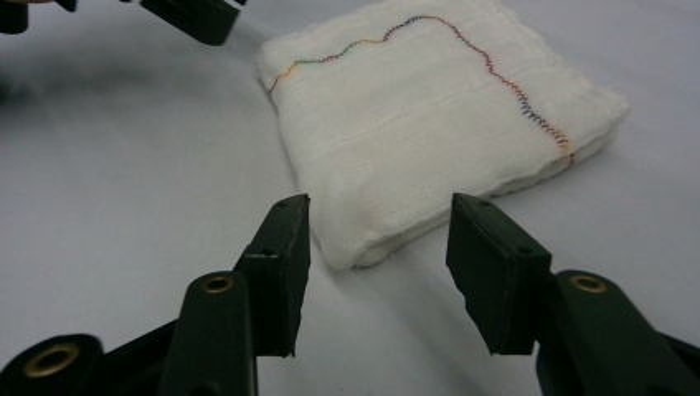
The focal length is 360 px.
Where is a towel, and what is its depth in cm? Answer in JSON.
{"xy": [430, 124], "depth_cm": 15.4}
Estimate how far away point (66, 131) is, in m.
0.207
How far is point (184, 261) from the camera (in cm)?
15.1
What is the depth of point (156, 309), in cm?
14.1
